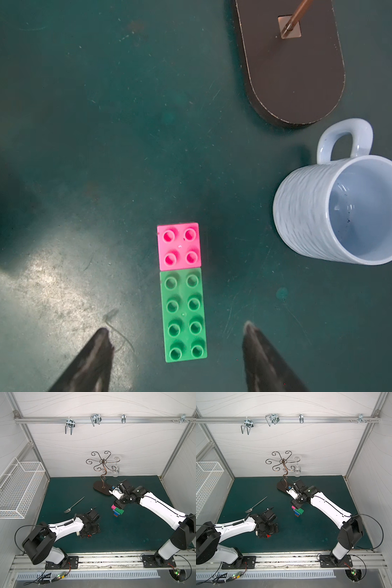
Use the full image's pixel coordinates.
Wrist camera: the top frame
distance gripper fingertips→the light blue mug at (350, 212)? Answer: 11.7 inches.
